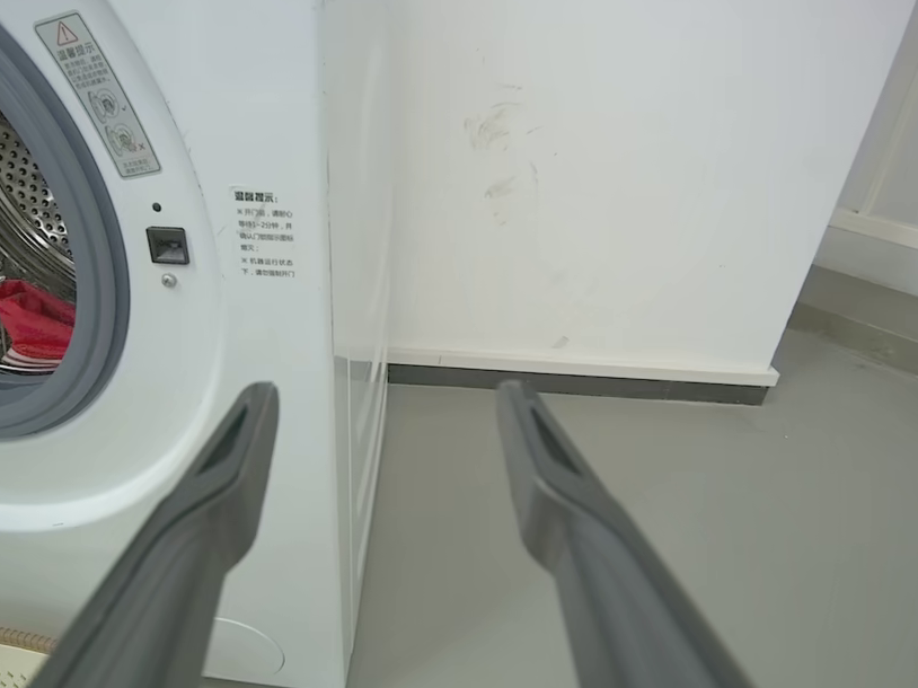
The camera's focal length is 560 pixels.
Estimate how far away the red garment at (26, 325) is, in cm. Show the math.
Actual span ≈ 6.2 cm
Endpoints: (14, 349), (44, 291)
Apparent span = sqrt((44 - 14)^2 + (349 - 291)^2) = 65 px
Distance = focal length * actual span / apparent span = 560 * 6.2 / 65 = 53.4 cm
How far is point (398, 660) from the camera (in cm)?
61.2
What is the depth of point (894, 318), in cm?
116.8
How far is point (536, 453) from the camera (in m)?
0.093
